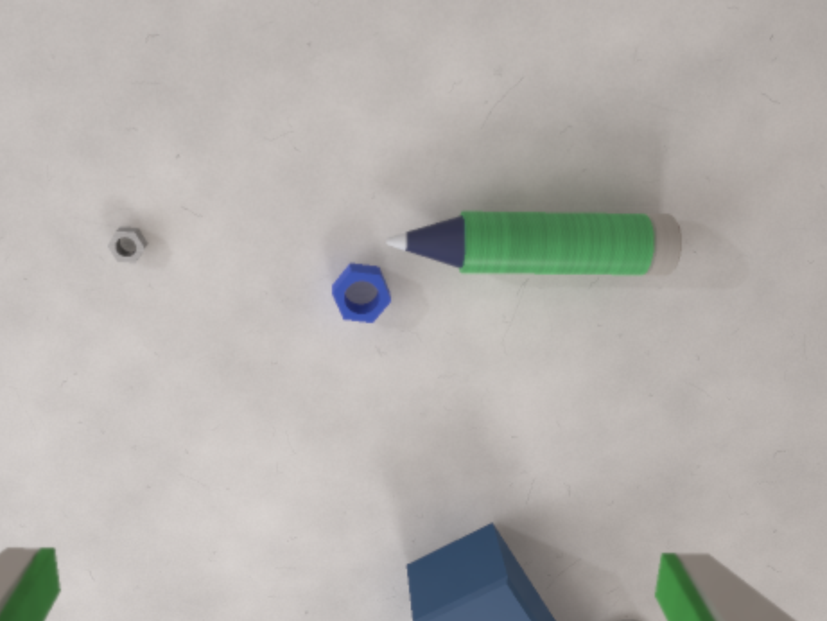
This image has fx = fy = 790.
What is the depth gap between the gripper fingertips and the nut near (121, 250), along the approach direction only, in cm? Round it. -> 13
Checking: how far is point (490, 336) from my camera right now, in cm? Round it. -> 26
aim check on point (435, 293), tolerance 4 centimeters -> Yes.
Estimate the straight-line distance from the gripper tips to the marker. (Unit: cm) Round it. -> 13
Say whether I should move up or down, in my camera's view, to point at the nut near (121, 250). -> up
